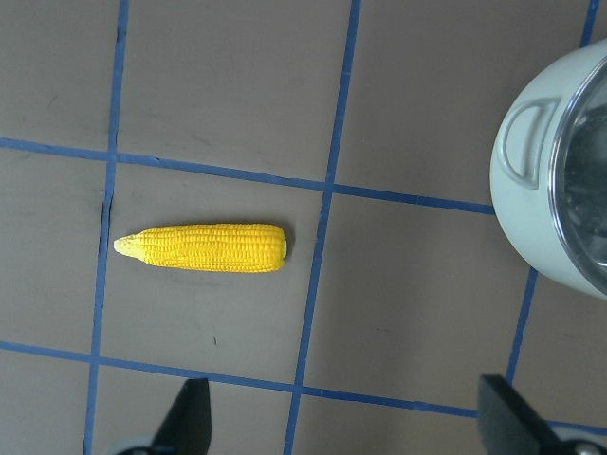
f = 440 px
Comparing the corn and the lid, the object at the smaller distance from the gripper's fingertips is the corn.
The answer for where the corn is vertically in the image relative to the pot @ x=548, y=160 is down.
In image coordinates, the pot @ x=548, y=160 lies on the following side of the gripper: right.
